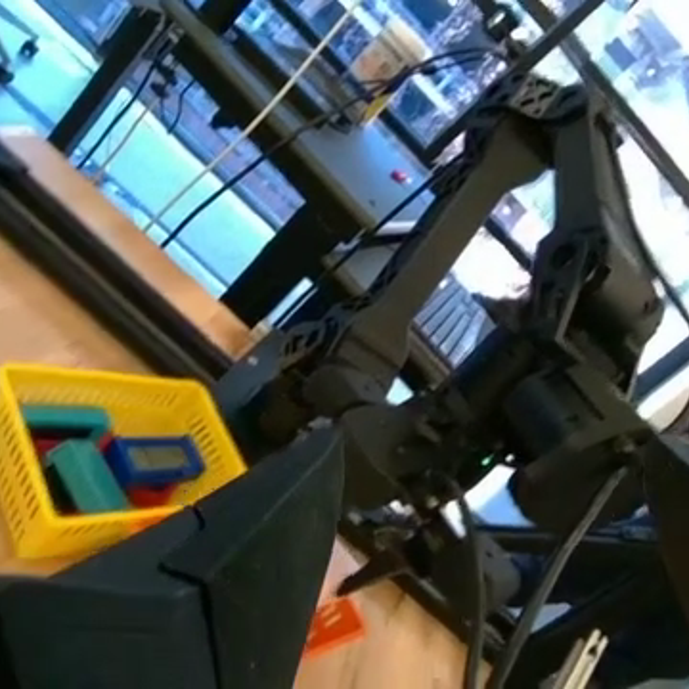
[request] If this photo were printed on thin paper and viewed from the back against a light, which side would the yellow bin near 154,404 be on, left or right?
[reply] right
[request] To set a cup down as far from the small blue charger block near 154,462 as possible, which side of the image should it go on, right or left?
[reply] right
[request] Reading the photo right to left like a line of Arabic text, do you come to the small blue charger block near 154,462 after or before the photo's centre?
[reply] after
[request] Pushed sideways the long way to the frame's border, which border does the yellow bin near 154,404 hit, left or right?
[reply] right
